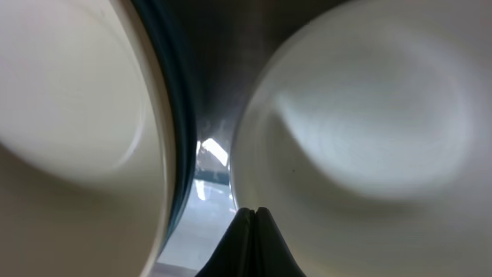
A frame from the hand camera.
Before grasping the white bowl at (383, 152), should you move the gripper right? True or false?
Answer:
True.
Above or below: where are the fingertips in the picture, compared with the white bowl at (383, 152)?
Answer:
Below.
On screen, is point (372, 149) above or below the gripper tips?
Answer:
Above.
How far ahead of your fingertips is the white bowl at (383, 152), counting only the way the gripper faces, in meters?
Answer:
~0.065 m.
